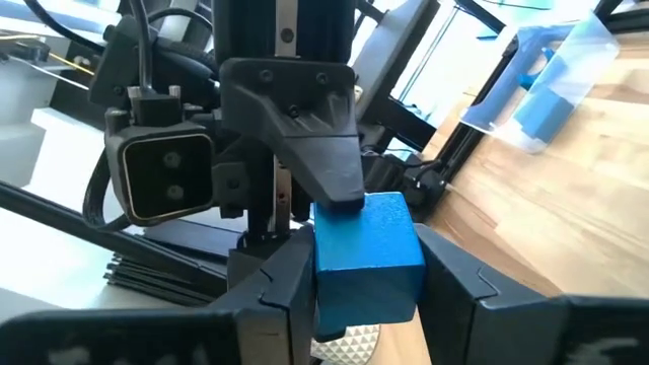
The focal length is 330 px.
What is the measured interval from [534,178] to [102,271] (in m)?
3.318

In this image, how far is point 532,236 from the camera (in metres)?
0.430

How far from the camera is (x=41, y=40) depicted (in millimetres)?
2834

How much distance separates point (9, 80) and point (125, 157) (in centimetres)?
385.5

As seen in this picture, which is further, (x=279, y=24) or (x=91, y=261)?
(x=91, y=261)

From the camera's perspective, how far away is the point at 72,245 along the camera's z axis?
2.893 metres

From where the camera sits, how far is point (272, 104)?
0.129 meters

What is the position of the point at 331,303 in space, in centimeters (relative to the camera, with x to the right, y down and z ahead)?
(0.0, 3.3, 9.2)

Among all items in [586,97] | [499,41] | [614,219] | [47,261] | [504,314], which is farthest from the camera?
[47,261]

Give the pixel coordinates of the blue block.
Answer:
[367,254]

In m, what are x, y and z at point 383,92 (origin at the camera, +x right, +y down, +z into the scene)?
(0.163, -0.277, 1.001)

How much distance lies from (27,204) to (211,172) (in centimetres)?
65.0

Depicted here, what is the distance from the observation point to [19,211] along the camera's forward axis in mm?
585

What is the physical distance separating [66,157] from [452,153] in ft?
12.443

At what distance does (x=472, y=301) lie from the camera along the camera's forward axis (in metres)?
0.062

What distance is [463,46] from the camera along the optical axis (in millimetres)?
2950

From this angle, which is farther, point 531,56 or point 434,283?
point 531,56

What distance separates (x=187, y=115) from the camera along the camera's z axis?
16.2 centimetres
